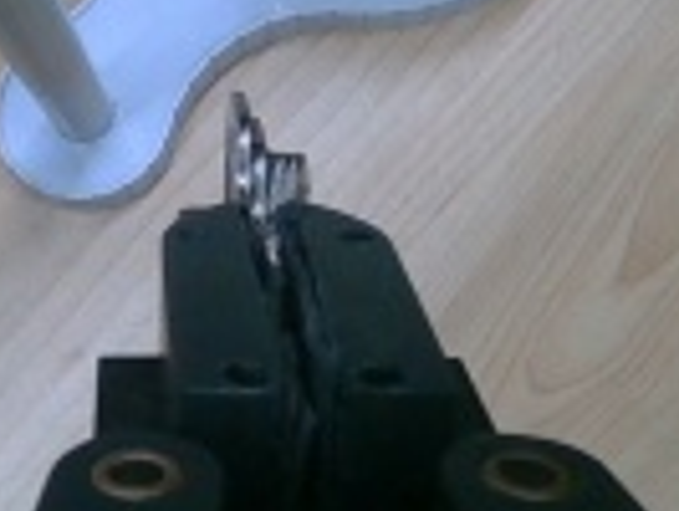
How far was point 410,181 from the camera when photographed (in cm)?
35.6

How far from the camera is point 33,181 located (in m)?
0.335

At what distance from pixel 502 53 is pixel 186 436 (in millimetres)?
302

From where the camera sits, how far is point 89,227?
347 mm

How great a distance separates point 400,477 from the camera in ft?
0.263

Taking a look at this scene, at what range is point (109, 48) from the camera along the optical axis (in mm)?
344

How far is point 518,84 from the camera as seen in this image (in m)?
0.364

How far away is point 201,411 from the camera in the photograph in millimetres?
79

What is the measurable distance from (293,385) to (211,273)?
16 millimetres

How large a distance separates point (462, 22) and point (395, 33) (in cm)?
2.1

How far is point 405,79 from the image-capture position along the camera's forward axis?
14.24 inches

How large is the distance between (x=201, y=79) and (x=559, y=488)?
0.288 m

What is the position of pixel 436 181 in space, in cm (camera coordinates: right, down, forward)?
(2.9, -2.3, 35.7)

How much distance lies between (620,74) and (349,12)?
0.087m

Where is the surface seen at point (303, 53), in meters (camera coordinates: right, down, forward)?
(-0.013, -0.065, 0.361)

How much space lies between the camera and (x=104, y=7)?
0.346m

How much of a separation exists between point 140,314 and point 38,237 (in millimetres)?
42

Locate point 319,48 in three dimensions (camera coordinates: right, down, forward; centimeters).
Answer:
(-0.8, -6.7, 36.1)
